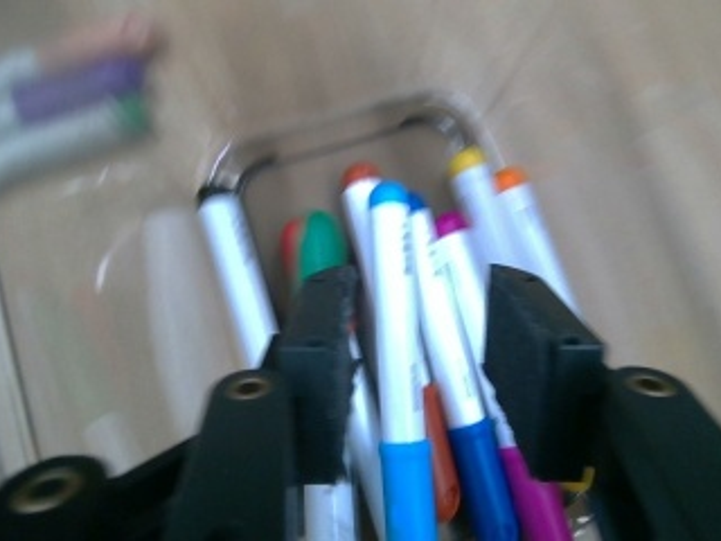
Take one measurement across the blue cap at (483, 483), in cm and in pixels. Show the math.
Real size ≈ 1.5 cm
Opposite edges: (463, 488), (505, 478)
Apparent size = √((505 - 463)² + (488 - 478)²) = 43 px
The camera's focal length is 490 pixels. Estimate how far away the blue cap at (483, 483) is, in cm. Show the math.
Distance from the camera = focal length · real size / apparent size = 490 · 1.5 / 43 = 17.1 cm
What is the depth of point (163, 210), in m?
0.20
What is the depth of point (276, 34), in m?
0.22
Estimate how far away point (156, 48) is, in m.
0.21
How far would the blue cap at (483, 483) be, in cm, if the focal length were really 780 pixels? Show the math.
Distance from the camera = focal length · real size / apparent size = 780 · 1.5 / 43 = 27.2 cm
